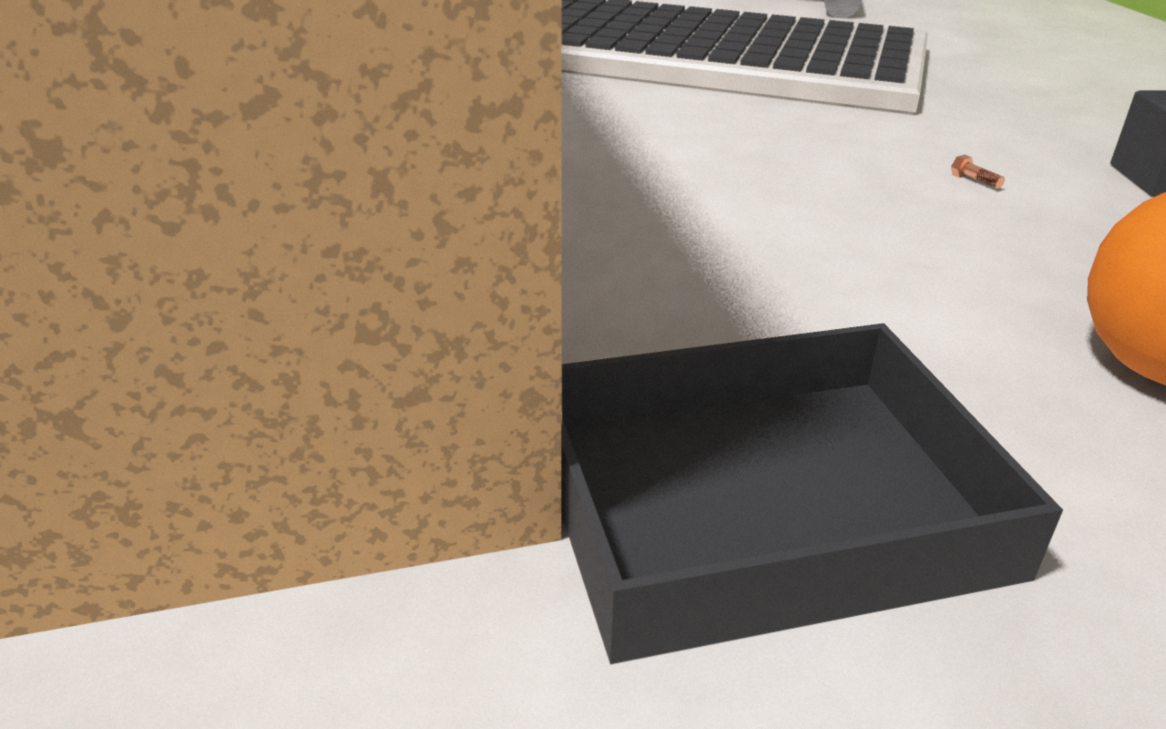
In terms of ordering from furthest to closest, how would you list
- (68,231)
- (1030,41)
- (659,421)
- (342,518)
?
(1030,41) → (659,421) → (342,518) → (68,231)

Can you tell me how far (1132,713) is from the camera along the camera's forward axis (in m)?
0.204

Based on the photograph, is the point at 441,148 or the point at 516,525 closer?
the point at 441,148

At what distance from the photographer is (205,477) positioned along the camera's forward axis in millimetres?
206

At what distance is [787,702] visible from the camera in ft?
0.673

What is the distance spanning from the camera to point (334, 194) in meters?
0.177

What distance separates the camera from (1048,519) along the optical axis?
22.2 centimetres

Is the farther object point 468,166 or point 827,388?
point 827,388

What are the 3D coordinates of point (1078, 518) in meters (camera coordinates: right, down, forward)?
(0.135, 0.042, 0.254)

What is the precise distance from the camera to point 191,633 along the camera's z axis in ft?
0.716

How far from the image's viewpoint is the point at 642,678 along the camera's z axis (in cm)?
21.0

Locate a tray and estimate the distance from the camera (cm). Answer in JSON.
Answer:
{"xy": [782, 484], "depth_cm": 25.9}

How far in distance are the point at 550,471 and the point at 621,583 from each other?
1.56 inches

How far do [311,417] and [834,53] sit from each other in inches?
17.82

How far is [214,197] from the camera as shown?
17.2 cm

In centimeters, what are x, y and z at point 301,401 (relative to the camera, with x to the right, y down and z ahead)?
(-6.1, 0.8, 20.1)

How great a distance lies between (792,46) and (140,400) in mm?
475

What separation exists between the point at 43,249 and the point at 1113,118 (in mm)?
536
